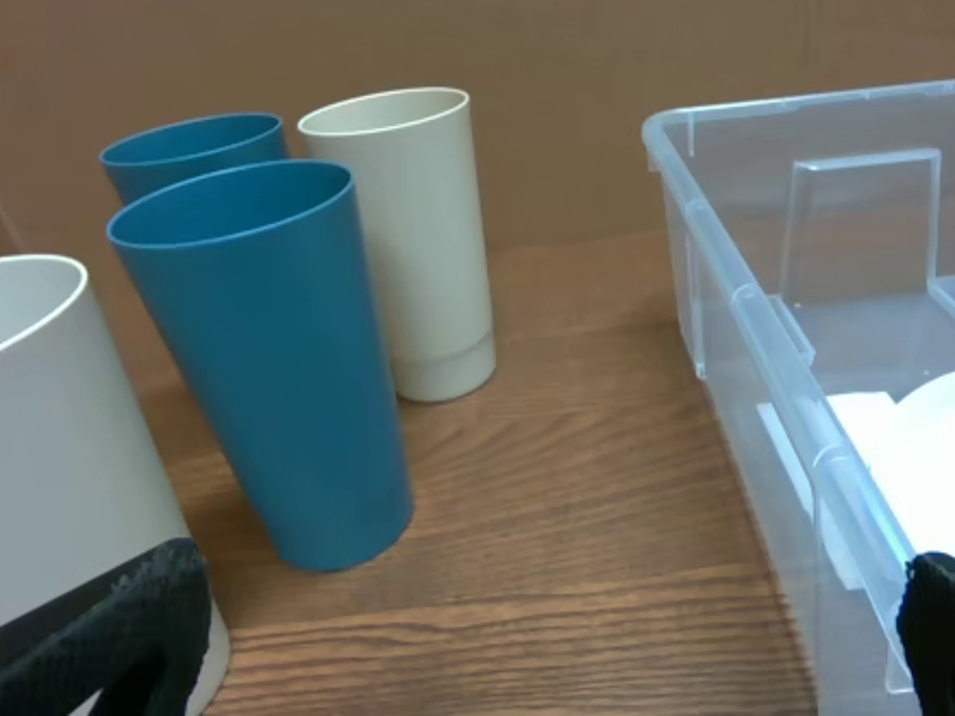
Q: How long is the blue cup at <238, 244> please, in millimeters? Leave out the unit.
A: 179
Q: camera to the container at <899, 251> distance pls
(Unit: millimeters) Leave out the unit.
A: 464
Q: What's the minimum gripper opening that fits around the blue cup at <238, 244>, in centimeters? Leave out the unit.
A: 7.4
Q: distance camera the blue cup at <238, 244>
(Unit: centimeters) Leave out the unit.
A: 23.1
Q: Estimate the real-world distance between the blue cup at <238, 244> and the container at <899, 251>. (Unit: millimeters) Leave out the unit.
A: 403
